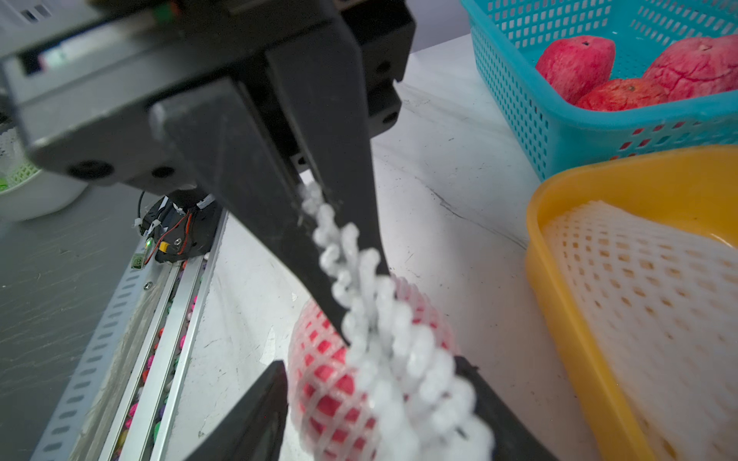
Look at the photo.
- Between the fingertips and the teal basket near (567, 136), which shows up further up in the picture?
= the teal basket near (567, 136)
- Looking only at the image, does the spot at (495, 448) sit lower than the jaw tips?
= yes
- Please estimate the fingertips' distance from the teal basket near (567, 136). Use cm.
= 19.9
